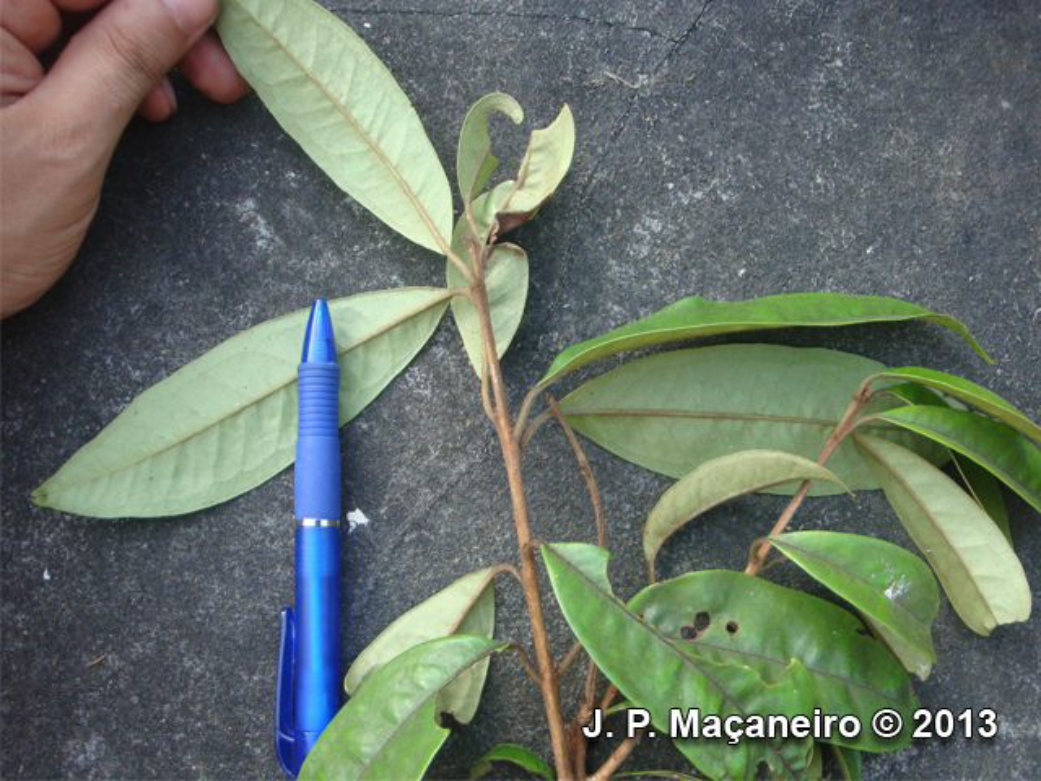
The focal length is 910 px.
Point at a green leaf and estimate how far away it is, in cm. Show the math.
Location: (747, 319)
Endpoints: (558, 355), (958, 322)
Span in the image = √((958 - 558)² + (355 - 322)²) = 401 px
True span ≈ 11.0 cm
Distance = focal length × true span / span in the image = 910 × 11.0 / 401 = 25.0 cm
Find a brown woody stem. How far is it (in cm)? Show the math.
Location: (524, 534)
Endpoints: (470, 251), (568, 778)
Span in the image = √((568 - 470)² + (778 - 251)²) = 536 px
True span ≈ 15.4 cm
Distance = focal length × true span / span in the image = 910 × 15.4 / 536 = 26.1 cm
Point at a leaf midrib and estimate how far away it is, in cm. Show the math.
Location: (257, 399)
Endpoints: (46, 497), (449, 295)
Span in the image = √((449 - 46)² + (497 - 295)²) = 451 px
True span ≈ 13.7 cm
Distance = focal length × true span / span in the image = 910 × 13.7 / 451 = 27.6 cm
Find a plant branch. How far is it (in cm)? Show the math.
Location: (822, 461)
Endpoints: (749, 573), (869, 378)
Span in the image = √((869 - 749)² + (573 - 378)²) = 229 px
True span ≈ 6.7 cm
Distance = focal length × true span / span in the image = 910 × 6.7 / 229 = 26.6 cm
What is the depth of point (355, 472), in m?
0.28
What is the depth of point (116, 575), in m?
0.28
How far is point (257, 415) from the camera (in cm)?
27.4
